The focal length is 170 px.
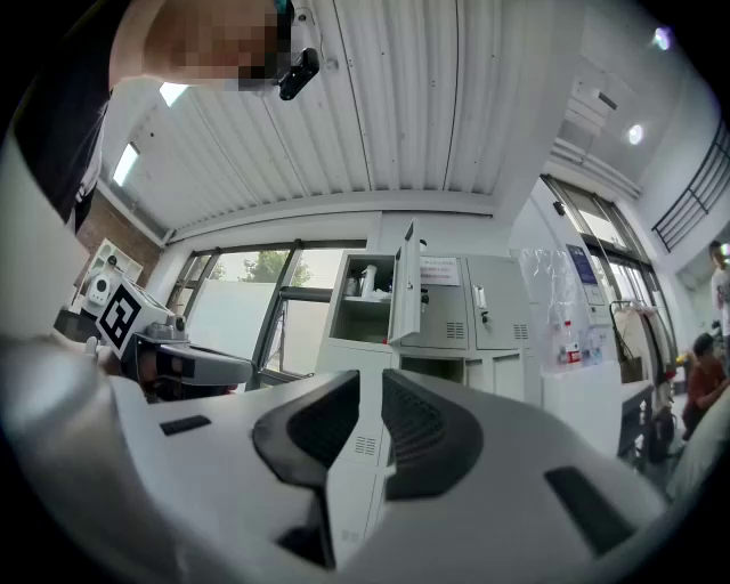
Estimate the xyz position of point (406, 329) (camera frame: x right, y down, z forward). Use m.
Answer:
(0.103, 0.114, 0.475)

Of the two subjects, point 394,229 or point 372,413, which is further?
point 394,229

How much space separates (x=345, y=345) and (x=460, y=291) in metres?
0.526

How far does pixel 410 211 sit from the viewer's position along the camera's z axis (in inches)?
62.65

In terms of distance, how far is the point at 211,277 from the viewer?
2194 millimetres

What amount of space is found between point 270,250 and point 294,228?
23.38 inches

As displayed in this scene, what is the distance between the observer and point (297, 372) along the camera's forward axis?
4.954 feet

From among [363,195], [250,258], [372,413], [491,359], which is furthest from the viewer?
[250,258]

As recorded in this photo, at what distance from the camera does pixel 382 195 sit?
1569mm

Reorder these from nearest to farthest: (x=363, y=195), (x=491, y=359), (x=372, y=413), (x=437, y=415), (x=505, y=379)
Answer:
1. (x=437, y=415)
2. (x=505, y=379)
3. (x=491, y=359)
4. (x=372, y=413)
5. (x=363, y=195)

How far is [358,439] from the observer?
0.491 m

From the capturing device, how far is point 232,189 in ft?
5.414

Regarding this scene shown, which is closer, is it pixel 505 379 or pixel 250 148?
pixel 505 379

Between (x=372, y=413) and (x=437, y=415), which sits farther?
(x=372, y=413)

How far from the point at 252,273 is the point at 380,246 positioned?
5.805 feet

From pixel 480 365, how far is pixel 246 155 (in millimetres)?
2408

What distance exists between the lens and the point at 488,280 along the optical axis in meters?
0.685

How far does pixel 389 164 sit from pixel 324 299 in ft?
4.589

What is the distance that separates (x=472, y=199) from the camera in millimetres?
1409

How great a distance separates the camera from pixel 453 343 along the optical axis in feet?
1.964

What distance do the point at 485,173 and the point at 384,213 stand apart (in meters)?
1.030

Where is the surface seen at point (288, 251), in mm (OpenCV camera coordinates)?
(-1068, -482, 2090)

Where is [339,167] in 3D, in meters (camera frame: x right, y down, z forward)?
(-0.296, -1.161, 1.437)
